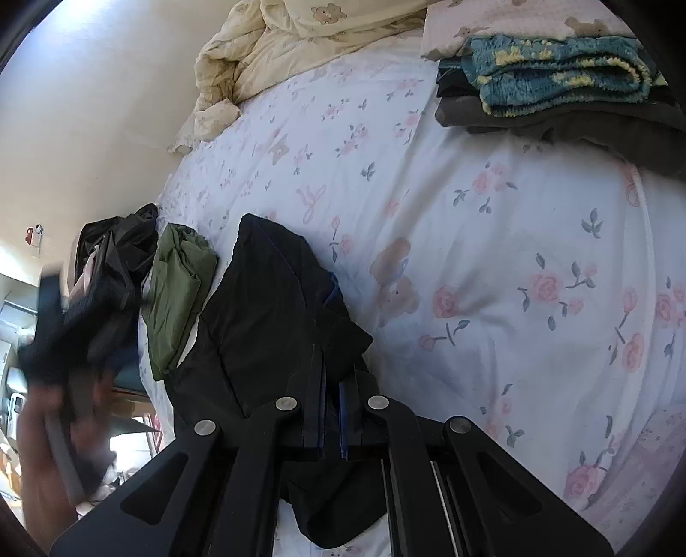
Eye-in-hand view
Query: camera to point (x=477, y=205) distance pls
Result: I'd estimate 17.4 centimetres.
Query: Is the flowered sheet seen at (x=493, y=240) further away from the camera than the black pants seen at (x=275, y=309)? (yes/no)
Result: No
Query: So how far away from us is point (x=126, y=157) in this picture?
Result: Maybe 106.9 centimetres.
Query: depth of point (x=552, y=286)
Result: I'd estimate 12.4 centimetres.
Query: Which one is more in the foreground, point (x=361, y=389) or point (x=208, y=181)?
Result: The nearer one is point (x=361, y=389).
Query: Less than 10 centimetres between the lens and point (x=297, y=429)? (yes/no)
Result: Yes
Query: Distance of point (x=506, y=172) from the lens?
Result: Looks like 15.9 centimetres.
